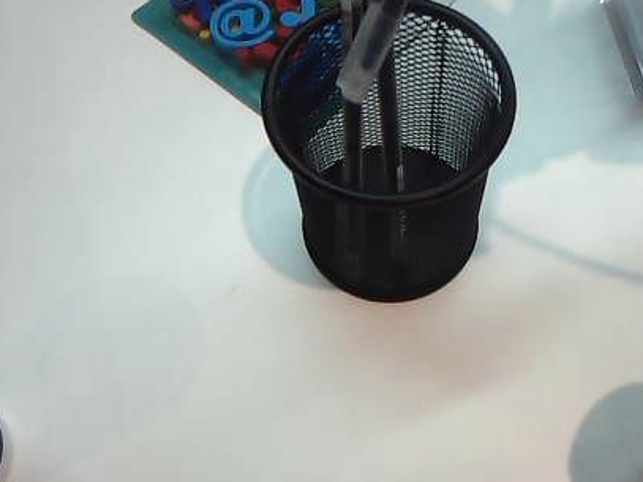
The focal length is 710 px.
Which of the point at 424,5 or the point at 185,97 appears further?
the point at 185,97

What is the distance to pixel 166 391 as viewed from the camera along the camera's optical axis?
31.6 cm

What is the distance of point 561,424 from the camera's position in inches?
11.46

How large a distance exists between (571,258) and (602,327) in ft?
0.117

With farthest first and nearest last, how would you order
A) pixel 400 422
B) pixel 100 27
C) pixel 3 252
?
pixel 100 27
pixel 3 252
pixel 400 422

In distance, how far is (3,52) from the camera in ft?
1.348

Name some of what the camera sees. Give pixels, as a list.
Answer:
- mesh cup (391, 146)

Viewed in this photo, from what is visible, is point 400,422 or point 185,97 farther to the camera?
point 185,97

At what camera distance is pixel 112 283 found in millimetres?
342

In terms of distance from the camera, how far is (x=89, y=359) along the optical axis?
0.327 metres

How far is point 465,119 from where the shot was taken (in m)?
0.298

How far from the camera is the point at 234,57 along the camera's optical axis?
39.1 cm

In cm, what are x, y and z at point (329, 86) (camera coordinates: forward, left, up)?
(29.6, -0.3, 6.3)

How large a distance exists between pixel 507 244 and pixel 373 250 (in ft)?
0.235

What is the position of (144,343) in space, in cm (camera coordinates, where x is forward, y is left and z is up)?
(32.7, 7.8, -4.6)

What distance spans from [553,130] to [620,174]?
0.131 ft

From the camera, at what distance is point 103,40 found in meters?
0.409

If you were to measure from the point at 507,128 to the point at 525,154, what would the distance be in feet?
0.375
